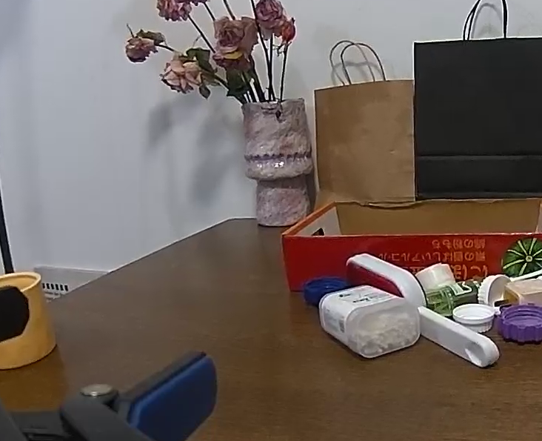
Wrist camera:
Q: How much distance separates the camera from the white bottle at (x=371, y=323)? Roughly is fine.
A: The camera is 47 cm from the white bottle at (x=371, y=323).
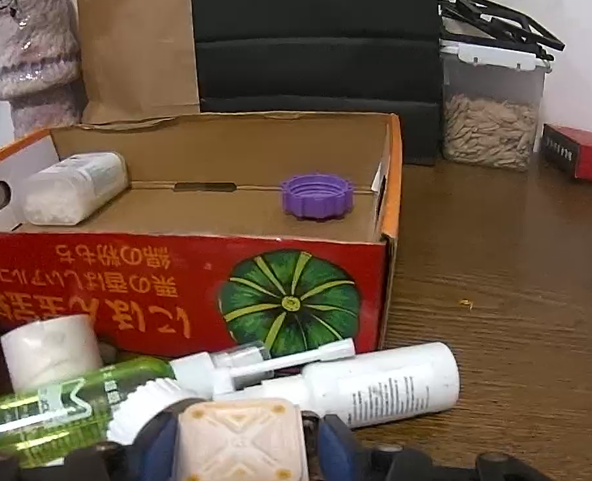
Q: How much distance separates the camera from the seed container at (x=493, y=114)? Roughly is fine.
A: The camera is 45 cm from the seed container at (x=493, y=114).
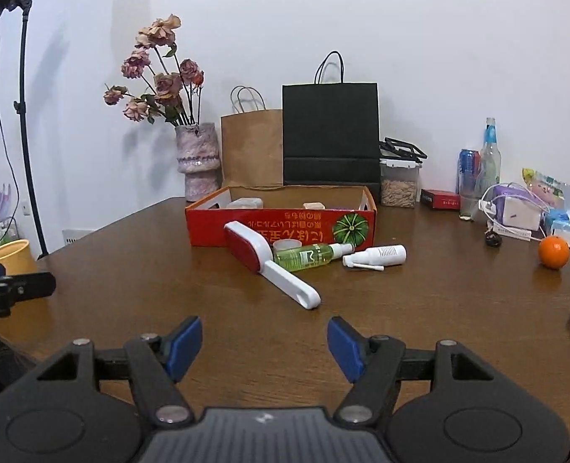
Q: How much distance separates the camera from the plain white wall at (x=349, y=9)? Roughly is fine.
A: The camera is 73 cm from the plain white wall at (x=349, y=9).
